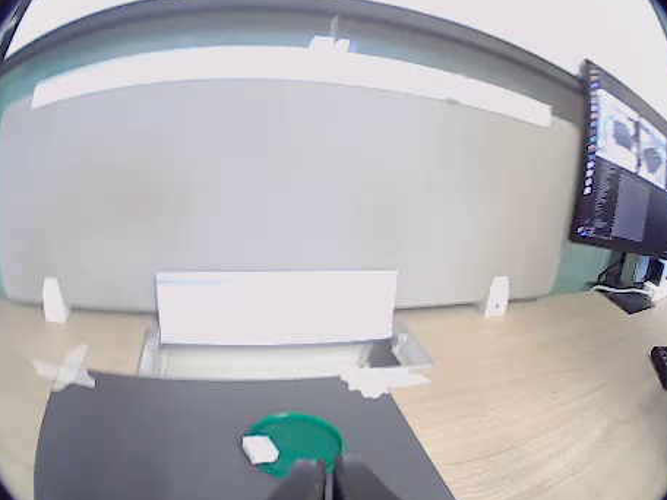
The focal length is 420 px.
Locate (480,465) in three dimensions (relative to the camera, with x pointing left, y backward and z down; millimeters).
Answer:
(-133, -300, 197)

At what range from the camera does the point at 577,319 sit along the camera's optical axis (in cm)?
59.5

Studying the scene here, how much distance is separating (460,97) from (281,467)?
1.557 ft

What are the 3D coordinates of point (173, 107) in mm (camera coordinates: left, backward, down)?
(184, -412, -164)

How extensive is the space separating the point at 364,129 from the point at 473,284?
28.4cm

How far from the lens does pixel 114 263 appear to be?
0.46 metres

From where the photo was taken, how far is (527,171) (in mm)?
551

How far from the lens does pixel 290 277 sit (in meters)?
0.51

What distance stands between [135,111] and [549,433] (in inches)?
23.14

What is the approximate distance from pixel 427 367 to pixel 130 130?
451mm

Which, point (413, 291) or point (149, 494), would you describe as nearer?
point (149, 494)

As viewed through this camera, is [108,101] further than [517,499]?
Yes

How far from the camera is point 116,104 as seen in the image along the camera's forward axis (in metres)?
0.39

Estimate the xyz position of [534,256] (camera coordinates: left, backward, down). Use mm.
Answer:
(-329, -609, 11)

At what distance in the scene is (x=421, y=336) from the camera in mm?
535

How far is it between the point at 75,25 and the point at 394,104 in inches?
18.65

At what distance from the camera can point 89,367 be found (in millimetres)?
371

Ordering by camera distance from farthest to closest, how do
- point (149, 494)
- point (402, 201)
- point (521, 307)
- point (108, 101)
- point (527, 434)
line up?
point (521, 307) > point (402, 201) > point (108, 101) > point (527, 434) > point (149, 494)

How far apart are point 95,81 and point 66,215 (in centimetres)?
18.1

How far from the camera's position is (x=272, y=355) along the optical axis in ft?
1.71

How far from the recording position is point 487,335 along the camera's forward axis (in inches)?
21.31

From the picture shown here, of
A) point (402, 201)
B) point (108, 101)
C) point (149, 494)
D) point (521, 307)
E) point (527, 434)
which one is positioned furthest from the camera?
point (521, 307)

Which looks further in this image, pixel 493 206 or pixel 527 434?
pixel 493 206
